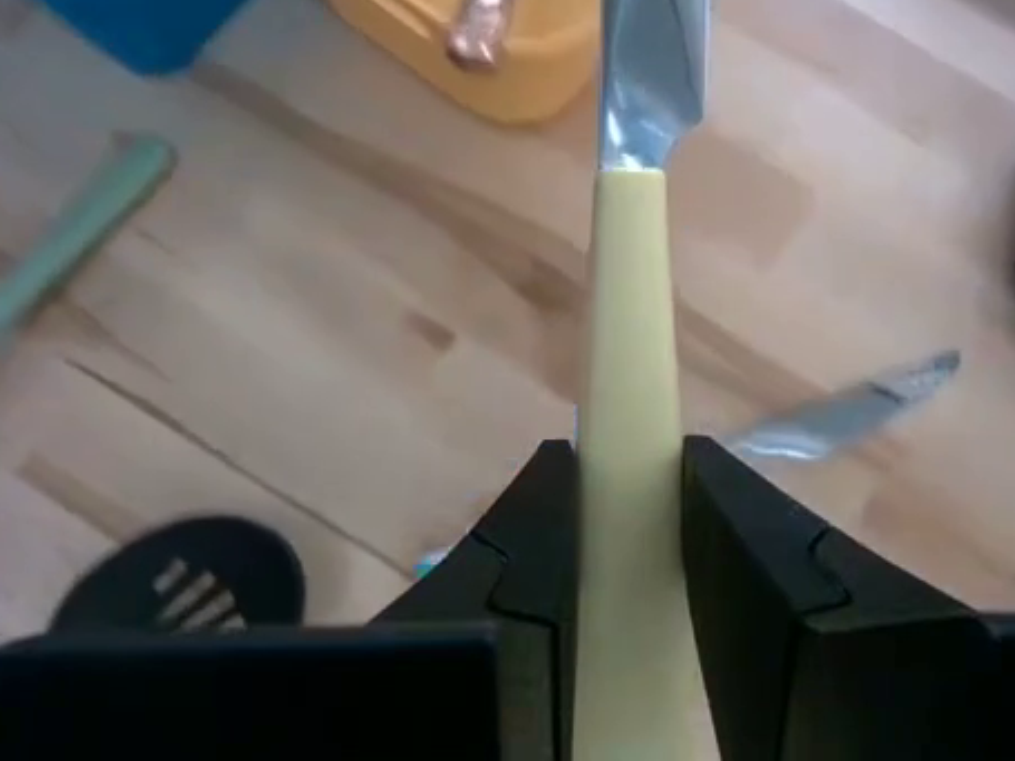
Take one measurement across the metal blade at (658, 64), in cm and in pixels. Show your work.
True size ≈ 1.5 cm
Opposite edges: (603, 63), (705, 66)
Size in the image = √((705 - 603)² + (66 - 63)²) = 102 px
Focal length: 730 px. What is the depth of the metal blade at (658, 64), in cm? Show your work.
Depth = focal length · true size / size in the image = 730 · 1.5 / 102 = 10.7 cm
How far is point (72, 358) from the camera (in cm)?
27.4
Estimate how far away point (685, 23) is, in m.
0.11
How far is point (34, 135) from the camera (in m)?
0.29
